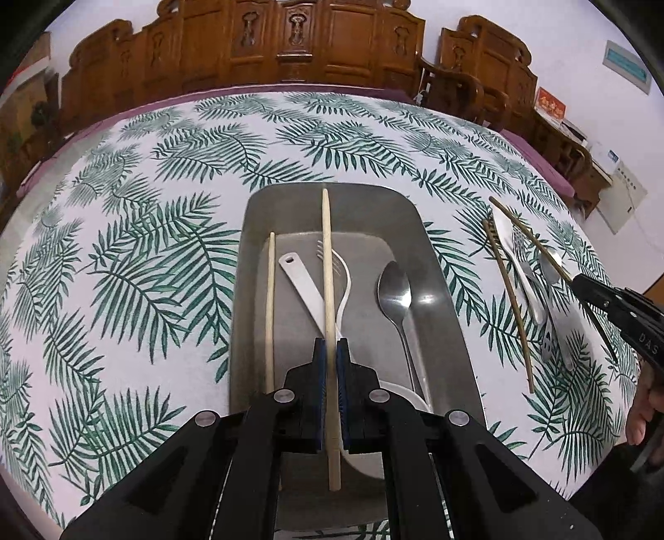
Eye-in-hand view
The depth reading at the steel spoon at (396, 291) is 182 millimetres.
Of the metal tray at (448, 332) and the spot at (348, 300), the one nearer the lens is the metal tray at (448, 332).
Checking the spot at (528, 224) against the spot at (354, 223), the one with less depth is the spot at (354, 223).
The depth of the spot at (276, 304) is 182 millimetres.
